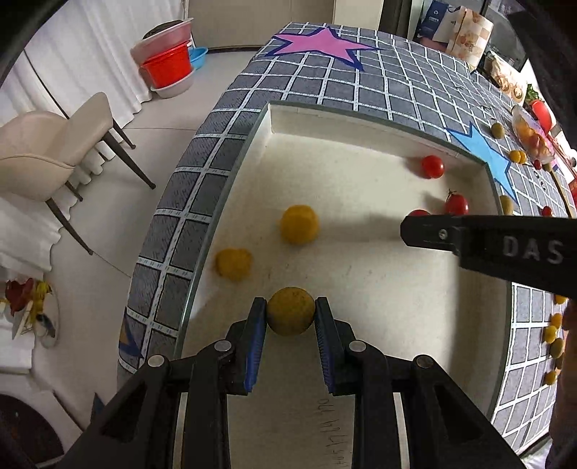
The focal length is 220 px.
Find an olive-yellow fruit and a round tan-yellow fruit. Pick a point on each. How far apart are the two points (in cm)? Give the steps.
Olive-yellow fruit: at (233, 264), depth ≈ 12.8 cm
Round tan-yellow fruit: at (291, 306), depth ≈ 10.7 cm
Difference in the image plane ≈ 3.9 cm
Depth difference = 12.8 - 10.7 = 2.1 cm
Distance = sqrt(difference in the image plane^2 + depth difference^2) = sqrt(3.9^2 + 2.1^2) = 4.4 cm
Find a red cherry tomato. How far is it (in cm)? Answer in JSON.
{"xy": [433, 166], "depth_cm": 15.1}
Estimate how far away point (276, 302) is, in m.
0.109
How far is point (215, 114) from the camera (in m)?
0.195
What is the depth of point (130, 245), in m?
0.735
